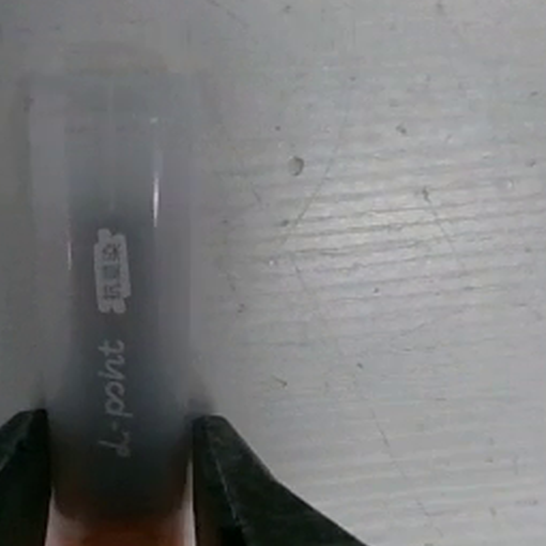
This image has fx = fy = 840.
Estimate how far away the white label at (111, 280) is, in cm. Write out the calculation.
Real span ≈ 1.4 cm
Opposite edges: (107, 229), (115, 314)
Span in pixels = √((115 − 107)² + (314 − 229)²) = 85 px
Distance from the camera = focal length × real span / span in pixels = 840 × 1.4 / 85 = 13.8 cm
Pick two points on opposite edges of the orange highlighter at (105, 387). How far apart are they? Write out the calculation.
Real span ≈ 2.4 cm
Opposite edges: (46, 390), (187, 383)
Span in pixels = √((187 − 46)² + (390 − 383)²) = 141 px
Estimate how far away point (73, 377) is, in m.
0.139
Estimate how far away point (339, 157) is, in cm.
13.4
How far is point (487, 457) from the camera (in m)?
0.158
